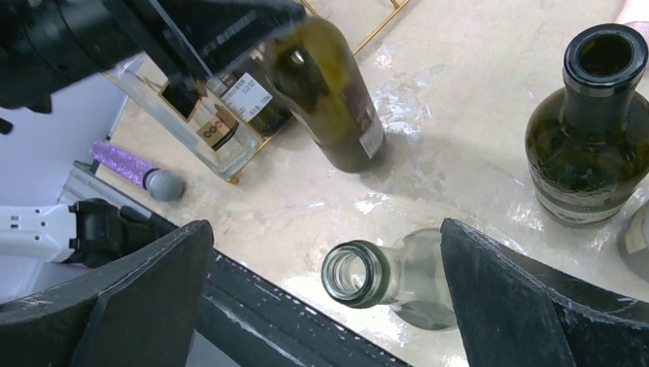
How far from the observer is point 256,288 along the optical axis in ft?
1.867

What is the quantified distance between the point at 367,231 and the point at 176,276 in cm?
41.5

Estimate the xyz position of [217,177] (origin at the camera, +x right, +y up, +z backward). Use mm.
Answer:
(-165, 10, -651)

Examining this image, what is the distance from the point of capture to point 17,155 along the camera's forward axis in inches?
29.47

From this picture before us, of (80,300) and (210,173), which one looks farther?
(210,173)

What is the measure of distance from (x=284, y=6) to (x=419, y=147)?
0.915ft

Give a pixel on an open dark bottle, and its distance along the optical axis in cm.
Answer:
(592, 132), 21.4 cm

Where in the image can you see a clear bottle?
(375, 278)

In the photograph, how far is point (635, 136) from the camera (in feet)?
0.739

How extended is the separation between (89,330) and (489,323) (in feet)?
0.299

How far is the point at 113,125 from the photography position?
2.789ft

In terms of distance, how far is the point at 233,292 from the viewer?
58.5 centimetres

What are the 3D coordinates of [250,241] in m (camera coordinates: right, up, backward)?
(-0.104, -0.081, -0.594)

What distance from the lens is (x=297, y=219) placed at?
565 mm

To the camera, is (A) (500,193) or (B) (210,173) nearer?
(A) (500,193)

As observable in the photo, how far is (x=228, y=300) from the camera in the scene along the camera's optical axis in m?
0.586

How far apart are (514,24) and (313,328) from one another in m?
0.432

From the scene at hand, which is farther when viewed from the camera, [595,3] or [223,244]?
[223,244]

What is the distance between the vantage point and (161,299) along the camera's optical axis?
10.2 cm
